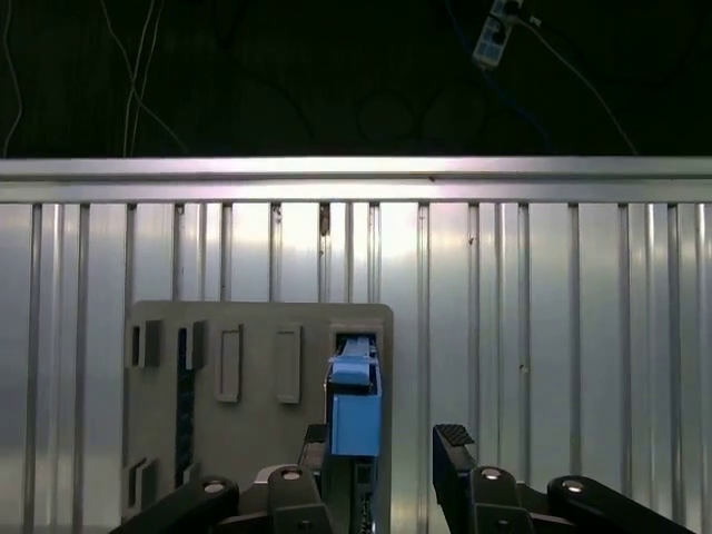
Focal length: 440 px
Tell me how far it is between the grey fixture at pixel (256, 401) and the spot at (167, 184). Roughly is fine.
Estimated: 19 centimeters.
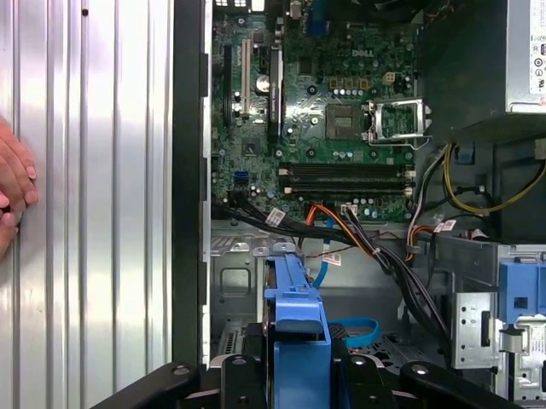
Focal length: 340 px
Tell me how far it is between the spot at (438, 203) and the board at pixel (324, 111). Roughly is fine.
Estimated: 18 centimeters.
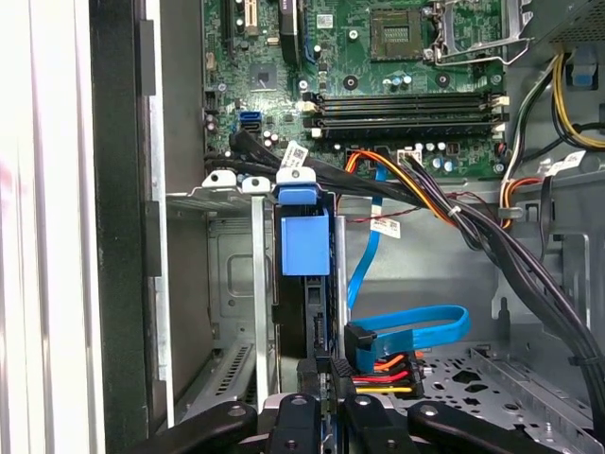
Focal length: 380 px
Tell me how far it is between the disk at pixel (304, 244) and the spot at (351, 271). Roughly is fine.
Estimated: 17 centimeters.
